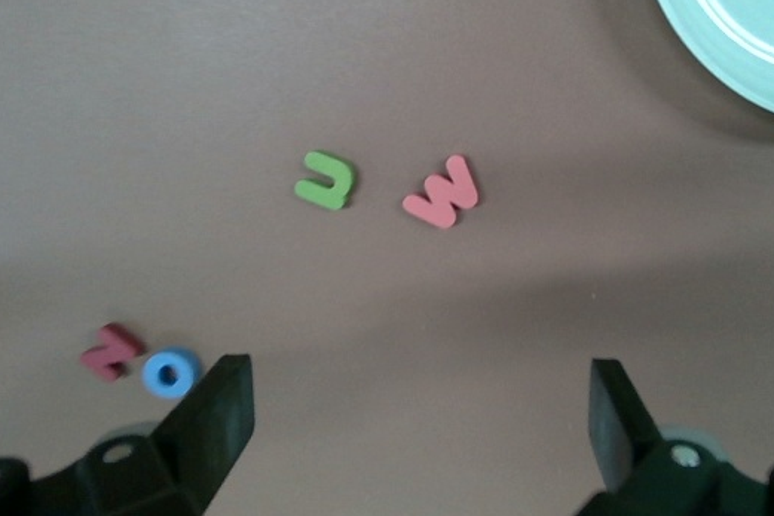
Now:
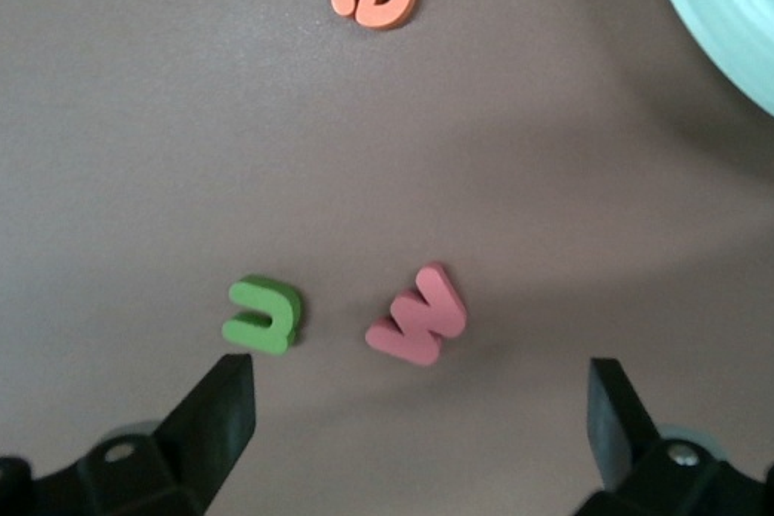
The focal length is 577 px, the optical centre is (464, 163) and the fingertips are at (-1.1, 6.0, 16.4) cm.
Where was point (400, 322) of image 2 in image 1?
[430, 193]
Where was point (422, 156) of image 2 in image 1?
[462, 74]
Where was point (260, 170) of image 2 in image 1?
[339, 71]
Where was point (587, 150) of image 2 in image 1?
[579, 84]
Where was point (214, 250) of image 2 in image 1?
[296, 127]
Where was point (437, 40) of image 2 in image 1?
out of view
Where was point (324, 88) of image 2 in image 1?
[396, 16]
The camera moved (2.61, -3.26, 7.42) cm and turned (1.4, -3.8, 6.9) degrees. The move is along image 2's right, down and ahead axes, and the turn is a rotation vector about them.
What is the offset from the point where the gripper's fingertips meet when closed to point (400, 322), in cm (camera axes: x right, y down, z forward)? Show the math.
In image 1: (430, 193)
Lens distortion: small
Without the rotation = (430, 193) rotated by (-1.4, 3.8, -6.9) degrees = (473, 209)
Shift in y = 209 − 322 = -113 px
Pixels from centre = 209 − 163 = 46 px
Depth = (focal length × move down − pixels from centre × move ahead) / shift = (577 × (-3.26) − 46 × 7.42) / (-113) = (-1881.02 − 341.32) / (-113) = -2222.34 / (-113) = 19.7 cm
Right of the camera = (x − centre x) × depth / focal length = (400 − 464) × 19.7 / 577 = -2.2 cm
Down from the camera = (y − centre y) × depth / focal length = (322 − 163) × 19.7 / 577 = 5.4 cm
From the fingertips = (right, down, depth) − fingertips = (-2.2, 5.4, 19.7) − (-1.1, 6.0, 16.4) = (-1.1, -0.6, 3.3) cm
Between the fingers? no
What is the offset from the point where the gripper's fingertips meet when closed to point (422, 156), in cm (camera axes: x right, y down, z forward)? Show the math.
In image 1: (462, 74)
Lens distortion: small
Without the rotation = (462, 74) rotated by (-1.4, 3.8, -6.9) degrees = (490, 87)
Shift in y = 87 − 156 = -69 px
Pixels from centre = 87 − 163 = -76 px
Depth = (focal length × move down − pixels from centre × move ahead) / shift = (577 × (-3.26) − (-76) × 7.42) / (-69) = (-1881.02 − (-563.92)) / (-69) = -1317.1 / (-69) = 19.1 cm
Right of the camera = (x − centre x) × depth / focal length = (422 − 464) × 19.1 / 577 = -1.4 cm
Down from the camera = (y − centre y) × depth / focal length = (156 − 163) × 19.1 / 577 = -0.2 cm
From the fingertips = (right, down, depth) − fingertips = (-1.4, -0.2, 19.1) − (-1.1, 6.0, 16.4) = (-0.3, -6.2, 2.7) cm
Between the fingers? no
